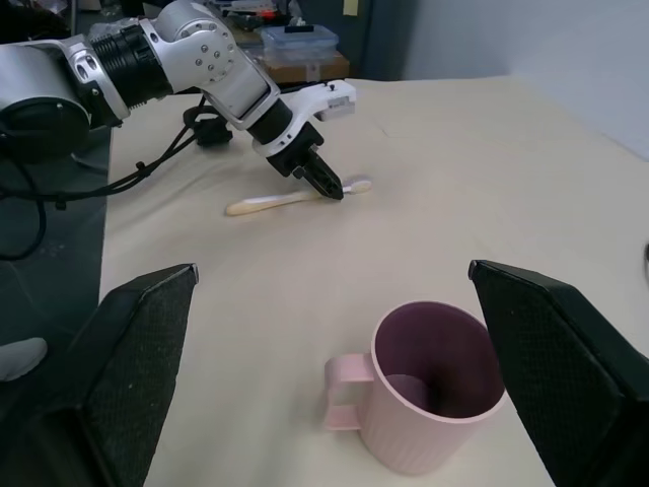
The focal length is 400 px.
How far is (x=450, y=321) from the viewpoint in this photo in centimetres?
25.1

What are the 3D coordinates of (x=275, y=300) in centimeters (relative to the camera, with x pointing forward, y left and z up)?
(36.4, 3.9, -5.3)

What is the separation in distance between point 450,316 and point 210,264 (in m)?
0.237

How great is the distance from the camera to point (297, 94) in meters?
0.419

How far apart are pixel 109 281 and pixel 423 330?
0.283 metres

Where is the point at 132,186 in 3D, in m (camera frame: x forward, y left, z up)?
(0.454, 0.212, 0.064)

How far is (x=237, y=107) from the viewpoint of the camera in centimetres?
37.3

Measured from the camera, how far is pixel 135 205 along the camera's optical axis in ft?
1.461

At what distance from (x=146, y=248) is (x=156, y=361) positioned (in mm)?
355

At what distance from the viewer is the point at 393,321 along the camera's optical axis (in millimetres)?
251

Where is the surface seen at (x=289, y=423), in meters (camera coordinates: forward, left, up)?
(0.284, 0.020, -0.129)

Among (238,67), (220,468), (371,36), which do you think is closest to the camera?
(220,468)

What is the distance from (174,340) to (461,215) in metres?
0.444

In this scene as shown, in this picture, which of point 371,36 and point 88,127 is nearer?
point 88,127

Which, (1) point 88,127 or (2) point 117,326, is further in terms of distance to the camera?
(1) point 88,127

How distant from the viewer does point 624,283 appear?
0.410 metres

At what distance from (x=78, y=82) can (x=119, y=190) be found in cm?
16.6

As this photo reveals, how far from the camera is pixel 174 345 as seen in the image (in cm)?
8.6

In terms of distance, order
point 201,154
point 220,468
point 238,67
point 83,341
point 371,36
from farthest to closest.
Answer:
point 371,36 > point 201,154 > point 238,67 > point 220,468 > point 83,341

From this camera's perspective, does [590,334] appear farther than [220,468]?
No

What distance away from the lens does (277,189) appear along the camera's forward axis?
19.13 inches

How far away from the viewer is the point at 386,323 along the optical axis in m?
0.246
